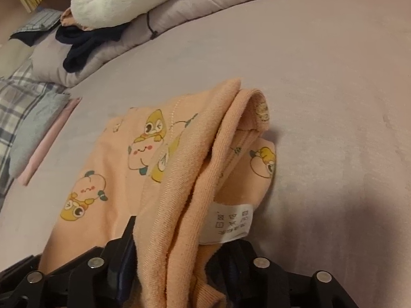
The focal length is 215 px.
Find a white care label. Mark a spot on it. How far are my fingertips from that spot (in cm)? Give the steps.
Where the fingertips would meet: at (182, 227), depth: about 12.9 cm
White care label: at (229, 221), depth: about 8.8 cm
Forward = object depth - fingertip depth = 8.8 - 12.9 = -4.1 cm
Right of the fingertips: about 1.9 cm
Down from the fingertips: about -1.4 cm
Distance = sqrt(forward^2 + right^2 + down^2) = sqrt((-4.1)^2 + 1.9^2 + (-1.4)^2) = 4.7 cm
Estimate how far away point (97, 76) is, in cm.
50.1
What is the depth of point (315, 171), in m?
0.098
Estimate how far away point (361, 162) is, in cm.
8.4
